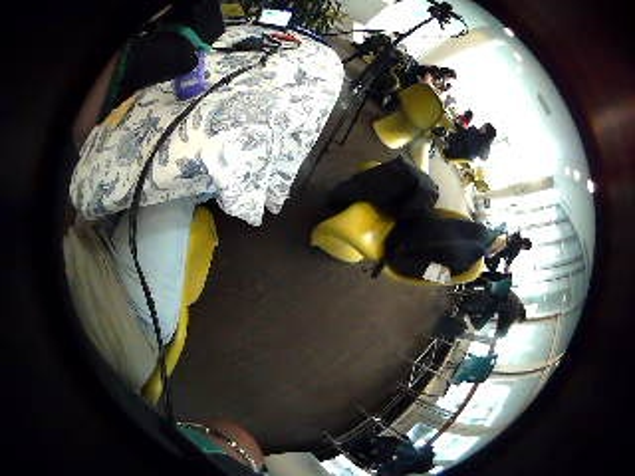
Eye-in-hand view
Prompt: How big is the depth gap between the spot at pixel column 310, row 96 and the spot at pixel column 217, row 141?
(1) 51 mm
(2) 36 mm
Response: 1

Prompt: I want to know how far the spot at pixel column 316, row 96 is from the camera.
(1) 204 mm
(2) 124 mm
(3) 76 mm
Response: 1

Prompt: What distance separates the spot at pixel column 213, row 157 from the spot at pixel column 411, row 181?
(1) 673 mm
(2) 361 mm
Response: 1

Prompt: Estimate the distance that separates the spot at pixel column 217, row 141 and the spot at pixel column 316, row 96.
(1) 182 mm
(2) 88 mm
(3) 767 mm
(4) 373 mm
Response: 1

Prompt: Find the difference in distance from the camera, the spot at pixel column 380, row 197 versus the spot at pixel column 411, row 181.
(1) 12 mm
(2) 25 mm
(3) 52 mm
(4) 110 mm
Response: 4

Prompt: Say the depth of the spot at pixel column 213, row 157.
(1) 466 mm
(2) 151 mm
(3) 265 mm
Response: 2

